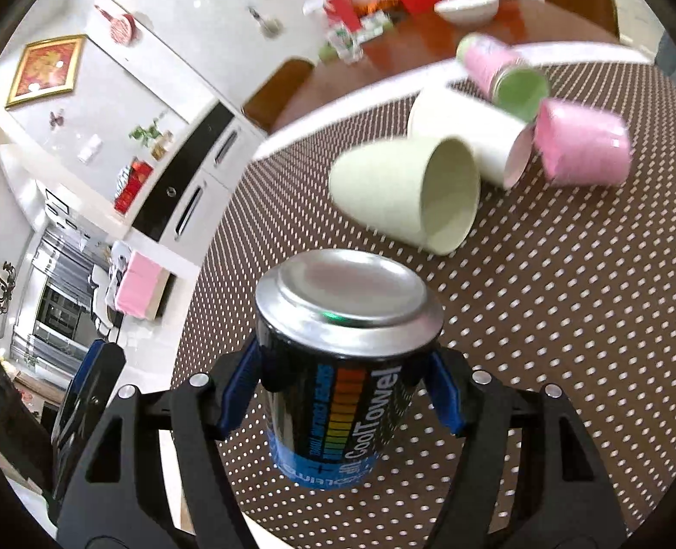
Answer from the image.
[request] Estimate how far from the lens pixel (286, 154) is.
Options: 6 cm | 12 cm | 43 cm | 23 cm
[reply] 43 cm
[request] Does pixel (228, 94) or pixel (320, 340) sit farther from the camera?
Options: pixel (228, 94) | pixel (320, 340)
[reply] pixel (228, 94)
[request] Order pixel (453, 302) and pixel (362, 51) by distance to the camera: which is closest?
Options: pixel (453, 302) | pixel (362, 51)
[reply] pixel (453, 302)
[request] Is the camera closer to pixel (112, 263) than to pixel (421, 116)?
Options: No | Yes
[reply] No
